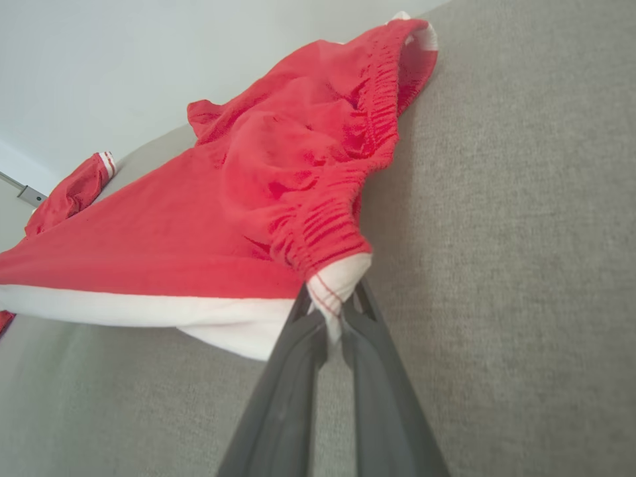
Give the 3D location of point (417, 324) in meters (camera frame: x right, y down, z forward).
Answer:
(0.039, 0.033, 0.121)

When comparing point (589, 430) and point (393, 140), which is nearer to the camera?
point (589, 430)

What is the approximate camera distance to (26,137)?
3.084 ft

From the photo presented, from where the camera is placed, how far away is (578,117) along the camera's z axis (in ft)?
0.428

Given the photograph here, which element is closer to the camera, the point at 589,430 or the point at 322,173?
the point at 589,430

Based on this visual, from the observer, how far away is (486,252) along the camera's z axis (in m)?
0.121

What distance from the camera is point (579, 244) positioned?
10.3 centimetres

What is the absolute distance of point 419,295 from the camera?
126 millimetres

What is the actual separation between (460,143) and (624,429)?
5.12 inches

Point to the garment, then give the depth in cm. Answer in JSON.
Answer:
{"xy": [187, 239], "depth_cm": 21.3}

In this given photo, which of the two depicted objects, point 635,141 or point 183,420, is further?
point 183,420

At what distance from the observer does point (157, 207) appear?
26.4cm

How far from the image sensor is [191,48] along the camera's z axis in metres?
0.582

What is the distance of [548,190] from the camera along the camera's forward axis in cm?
12.0

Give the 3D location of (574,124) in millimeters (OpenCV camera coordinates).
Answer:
(108, -49, 129)

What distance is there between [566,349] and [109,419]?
25.1 centimetres

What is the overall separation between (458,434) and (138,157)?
555mm
